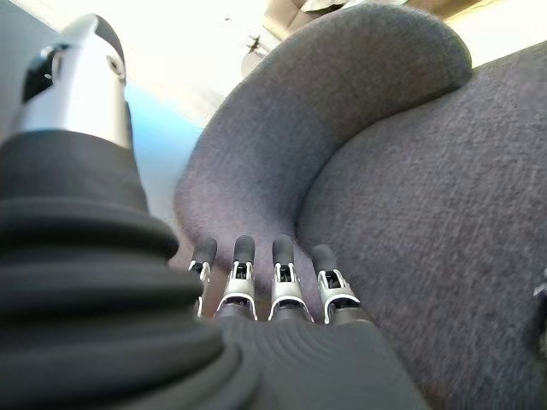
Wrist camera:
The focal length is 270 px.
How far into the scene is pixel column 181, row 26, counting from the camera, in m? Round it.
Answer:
1.67 m
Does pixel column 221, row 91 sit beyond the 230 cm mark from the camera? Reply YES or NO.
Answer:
NO
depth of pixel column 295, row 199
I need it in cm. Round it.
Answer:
87 cm
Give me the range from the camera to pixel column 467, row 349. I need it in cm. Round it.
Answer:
33 cm
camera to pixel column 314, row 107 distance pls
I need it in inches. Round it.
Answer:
32 in
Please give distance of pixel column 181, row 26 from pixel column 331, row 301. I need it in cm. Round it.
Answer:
194 cm
